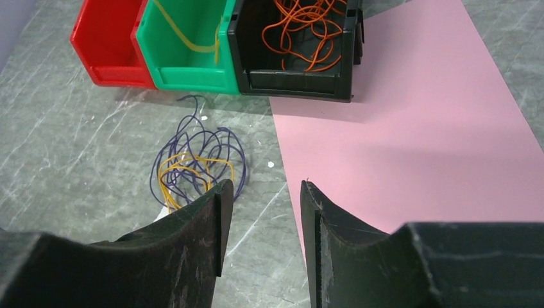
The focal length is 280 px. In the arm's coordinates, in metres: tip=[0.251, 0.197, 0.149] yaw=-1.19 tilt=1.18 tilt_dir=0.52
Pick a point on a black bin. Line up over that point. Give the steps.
Black bin: at (263, 79)
Where the gripper would land: (319, 208)
Gap right in the picture ≈ -0.043 m
Gap up in the picture ≈ 0.128 m
Picture right, in the arm's axes = (cos(yaw), sin(yaw)) = (cos(-1.19), sin(-1.19)) = (0.372, -0.928)
Picture up, in the arm's axes = (-sin(yaw), cos(yaw)) = (0.928, 0.372)
Move = gap right · picture right + gap up · picture up = -0.043 · (0.372, -0.928) + 0.128 · (0.928, 0.372) = (0.103, 0.088) m
Goal = tip + move = (0.251, 0.197) + (0.103, 0.088) = (0.354, 0.285) m
Distance to move = √(0.103² + 0.088²) = 0.135 m
Lined up already (within 0.02 m)? 0.135 ≥ 0.02, so no
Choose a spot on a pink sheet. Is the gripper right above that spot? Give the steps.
Pink sheet: at (420, 153)
Where the gripper would land: (319, 208)
Gap right in the picture ≈ 0.098 m
Gap up in the picture ≈ 0.047 m
Picture right, in the arm's axes = (cos(yaw), sin(yaw)) = (cos(-1.19), sin(-1.19)) = (0.372, -0.928)
Picture up, in the arm's axes = (-sin(yaw), cos(yaw)) = (0.928, 0.372)
Move = gap right · picture right + gap up · picture up = 0.098 · (0.372, -0.928) + 0.047 · (0.928, 0.372) = (0.080, -0.073) m
Goal = tip + move = (0.251, 0.197) + (0.080, -0.073) = (0.331, 0.124) m
Distance to move = √(0.080² + (-0.073)²) = 0.108 m
Lined up (within 0.02 m)? 0.108 ≥ 0.02, so no
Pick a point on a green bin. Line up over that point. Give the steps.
Green bin: at (186, 70)
Where the gripper would land: (319, 208)
Gap right in the picture ≈ -0.137 m
Gap up in the picture ≈ 0.156 m
Picture right, in the arm's axes = (cos(yaw), sin(yaw)) = (cos(-1.19), sin(-1.19)) = (0.372, -0.928)
Picture up, in the arm's axes = (-sin(yaw), cos(yaw)) = (0.928, 0.372)
Move = gap right · picture right + gap up · picture up = -0.137 · (0.372, -0.928) + 0.156 · (0.928, 0.372) = (0.094, 0.185) m
Goal = tip + move = (0.251, 0.197) + (0.094, 0.185) = (0.345, 0.382) m
Distance to move = √(0.094² + 0.185²) = 0.208 m
Lined up already (within 0.02 m)? 0.208 ≥ 0.02, so no
